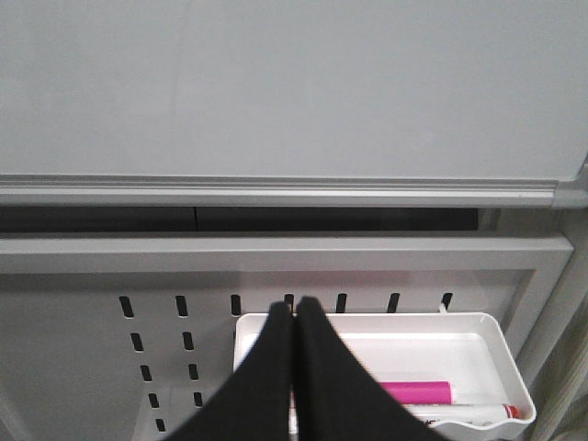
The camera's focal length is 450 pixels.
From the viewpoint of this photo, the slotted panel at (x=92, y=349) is 38 centimetres away.
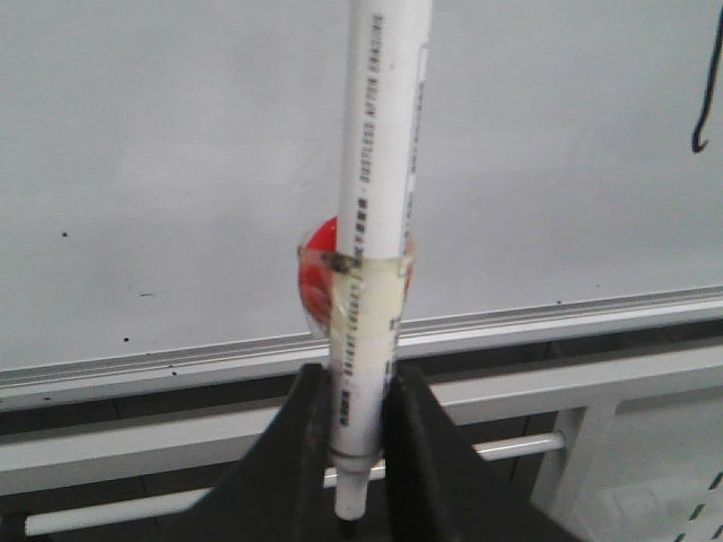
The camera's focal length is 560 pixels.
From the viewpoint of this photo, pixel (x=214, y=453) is 27 centimetres away.
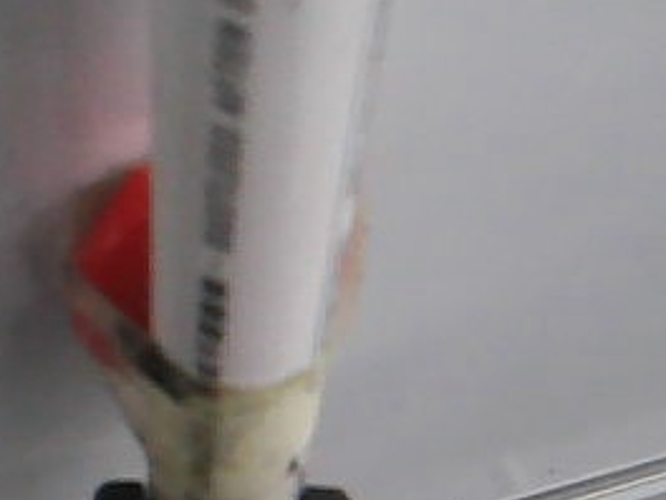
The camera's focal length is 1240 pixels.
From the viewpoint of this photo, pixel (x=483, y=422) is 20 centimetres away.
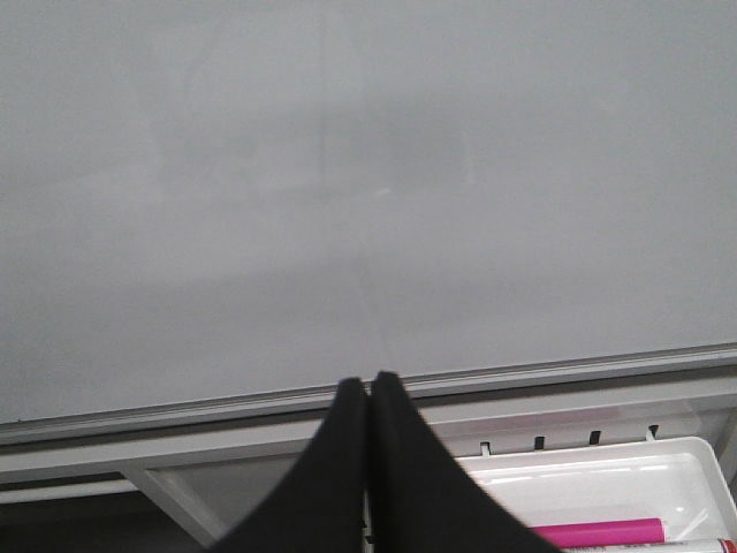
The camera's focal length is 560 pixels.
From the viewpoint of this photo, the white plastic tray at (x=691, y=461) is 42 centimetres away.
